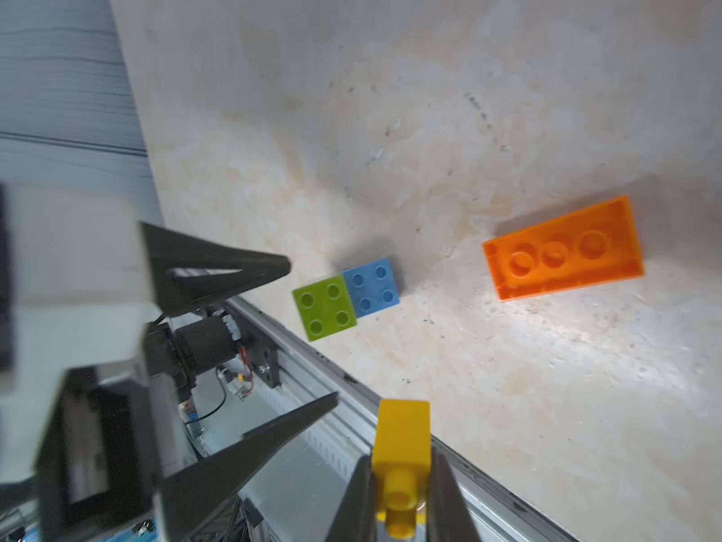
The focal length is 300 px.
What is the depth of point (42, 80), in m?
0.40
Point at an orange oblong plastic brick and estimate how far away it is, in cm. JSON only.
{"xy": [577, 251], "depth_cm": 13.7}
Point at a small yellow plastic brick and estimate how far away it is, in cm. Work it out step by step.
Position in the image: (403, 439)
Opposite edges: (372, 468), (430, 470)
Span in pixels = √((430 − 372)² + (470 − 468)²) = 58 px
Physical span ≈ 1.5 cm
Distance = focal length × physical span ÷ span in pixels = 300 × 1.5 ÷ 58 = 7.8 cm
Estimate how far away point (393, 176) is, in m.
0.20
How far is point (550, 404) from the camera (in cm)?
17.9
